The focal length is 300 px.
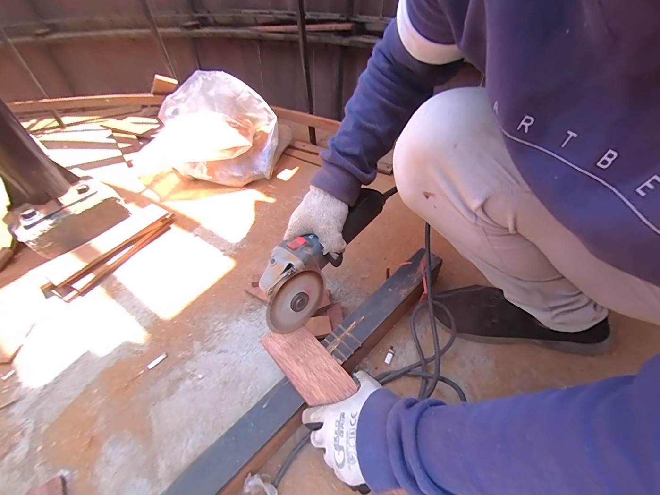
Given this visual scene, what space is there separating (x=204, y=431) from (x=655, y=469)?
1.586 feet

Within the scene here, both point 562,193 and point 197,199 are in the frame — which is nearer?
point 562,193

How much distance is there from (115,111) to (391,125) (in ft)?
4.052

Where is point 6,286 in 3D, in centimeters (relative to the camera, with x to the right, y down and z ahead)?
(-68.0, 8.3, 63.5)

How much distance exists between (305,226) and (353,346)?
0.196 meters

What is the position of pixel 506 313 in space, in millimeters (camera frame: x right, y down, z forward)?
(281, 105, 480)

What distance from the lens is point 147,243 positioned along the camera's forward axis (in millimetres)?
716

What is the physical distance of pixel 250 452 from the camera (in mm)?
365

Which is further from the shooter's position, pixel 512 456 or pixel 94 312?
pixel 94 312

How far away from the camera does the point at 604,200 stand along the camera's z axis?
0.179 m

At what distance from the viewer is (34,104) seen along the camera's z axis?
1.097 meters

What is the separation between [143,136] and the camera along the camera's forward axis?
108.3 centimetres

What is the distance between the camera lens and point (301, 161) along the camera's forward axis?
0.931 metres

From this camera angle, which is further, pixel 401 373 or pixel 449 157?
pixel 401 373

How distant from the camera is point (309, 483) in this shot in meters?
0.398

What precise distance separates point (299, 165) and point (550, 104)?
778 millimetres

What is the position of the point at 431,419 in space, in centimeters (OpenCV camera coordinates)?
(9.4, 15.9, 27.9)

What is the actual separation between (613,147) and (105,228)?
870 millimetres

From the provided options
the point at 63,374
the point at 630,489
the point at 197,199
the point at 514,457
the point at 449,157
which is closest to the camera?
the point at 630,489

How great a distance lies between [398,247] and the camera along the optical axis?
678mm

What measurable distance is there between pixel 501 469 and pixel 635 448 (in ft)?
0.282

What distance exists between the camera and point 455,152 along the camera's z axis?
273 mm

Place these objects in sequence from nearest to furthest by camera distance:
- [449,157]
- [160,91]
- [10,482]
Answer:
[449,157]
[10,482]
[160,91]
